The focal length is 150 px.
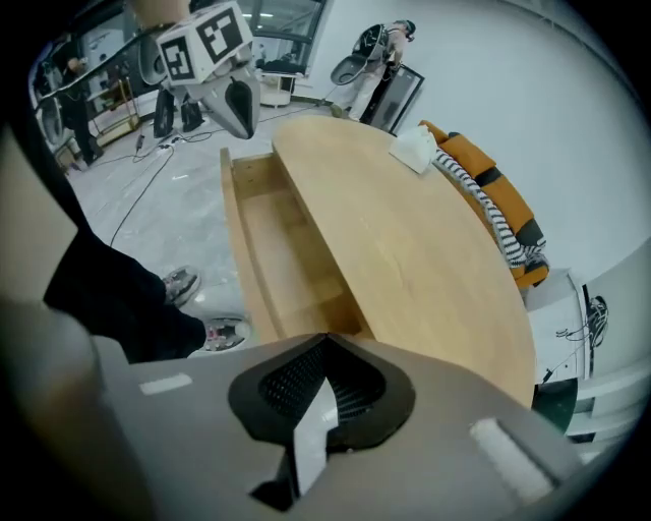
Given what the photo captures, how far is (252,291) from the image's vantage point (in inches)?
5.12

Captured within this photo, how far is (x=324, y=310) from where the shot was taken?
21.1cm

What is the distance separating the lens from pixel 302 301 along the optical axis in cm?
21.1

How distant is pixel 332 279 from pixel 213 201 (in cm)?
73.6

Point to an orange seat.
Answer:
(488, 194)

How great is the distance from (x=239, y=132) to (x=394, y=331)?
12.92 inches

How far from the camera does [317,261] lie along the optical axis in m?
0.245

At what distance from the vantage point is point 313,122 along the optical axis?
0.940 ft

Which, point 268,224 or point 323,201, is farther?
point 268,224

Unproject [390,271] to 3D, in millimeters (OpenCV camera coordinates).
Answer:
(64, 12, 147)

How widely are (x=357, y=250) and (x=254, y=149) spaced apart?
3.941ft

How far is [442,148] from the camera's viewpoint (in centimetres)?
114.8

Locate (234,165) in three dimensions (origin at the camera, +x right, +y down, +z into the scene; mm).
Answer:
(-161, -165, 223)

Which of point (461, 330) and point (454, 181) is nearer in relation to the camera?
point (461, 330)

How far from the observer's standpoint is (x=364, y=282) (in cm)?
13.3

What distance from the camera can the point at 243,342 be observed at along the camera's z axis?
1.347 feet

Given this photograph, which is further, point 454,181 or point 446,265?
point 454,181

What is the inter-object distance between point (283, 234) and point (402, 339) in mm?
223
